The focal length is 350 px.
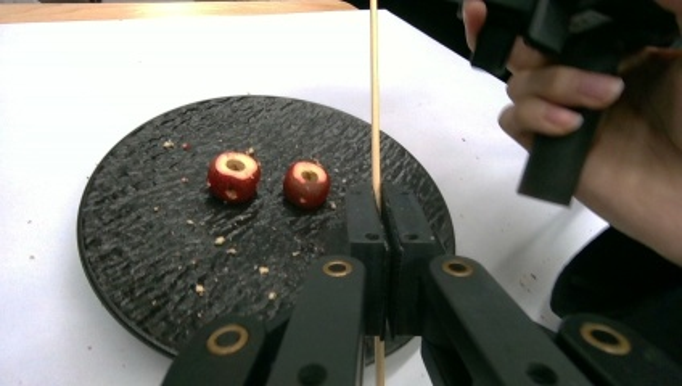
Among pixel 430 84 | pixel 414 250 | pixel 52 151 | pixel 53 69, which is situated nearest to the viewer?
pixel 414 250

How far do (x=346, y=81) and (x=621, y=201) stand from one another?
277 mm

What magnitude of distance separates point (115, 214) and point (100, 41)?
9.13 inches

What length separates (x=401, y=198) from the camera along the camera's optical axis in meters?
0.094

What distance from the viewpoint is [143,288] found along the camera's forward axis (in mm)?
152

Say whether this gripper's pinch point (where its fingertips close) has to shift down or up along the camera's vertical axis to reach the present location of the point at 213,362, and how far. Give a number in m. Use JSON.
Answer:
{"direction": "down", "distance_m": 0.017}

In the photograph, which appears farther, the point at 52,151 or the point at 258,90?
the point at 258,90

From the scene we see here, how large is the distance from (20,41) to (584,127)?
0.411 meters

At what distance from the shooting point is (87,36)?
0.317 m

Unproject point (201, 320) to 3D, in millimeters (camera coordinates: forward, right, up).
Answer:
(150, -60, -55)

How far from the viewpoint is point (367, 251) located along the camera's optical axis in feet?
0.248

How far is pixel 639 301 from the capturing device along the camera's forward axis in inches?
6.63

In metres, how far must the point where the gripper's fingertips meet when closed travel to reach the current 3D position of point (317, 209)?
0.112

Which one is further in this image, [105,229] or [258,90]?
[258,90]

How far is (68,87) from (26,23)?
0.113 m

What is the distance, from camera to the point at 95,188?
17.8cm

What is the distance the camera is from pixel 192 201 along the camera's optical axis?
0.201 meters

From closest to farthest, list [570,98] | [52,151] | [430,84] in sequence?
[570,98], [52,151], [430,84]

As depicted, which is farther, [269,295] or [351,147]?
[351,147]

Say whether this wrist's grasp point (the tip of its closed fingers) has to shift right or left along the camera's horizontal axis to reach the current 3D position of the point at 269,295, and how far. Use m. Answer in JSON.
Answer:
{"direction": "left", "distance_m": 0.045}

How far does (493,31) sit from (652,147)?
0.308ft

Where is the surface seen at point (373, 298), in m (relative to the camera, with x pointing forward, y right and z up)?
(0.077, 0.007, -0.023)

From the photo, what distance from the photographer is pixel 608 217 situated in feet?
0.536

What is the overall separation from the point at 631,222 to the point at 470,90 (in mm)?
312

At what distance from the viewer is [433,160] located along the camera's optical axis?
1.014 ft

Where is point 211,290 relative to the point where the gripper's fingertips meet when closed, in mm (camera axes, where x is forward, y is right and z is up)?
(51, -71, -38)

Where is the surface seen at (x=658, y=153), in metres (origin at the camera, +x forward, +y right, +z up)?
(0.152, 0.139, 0.017)
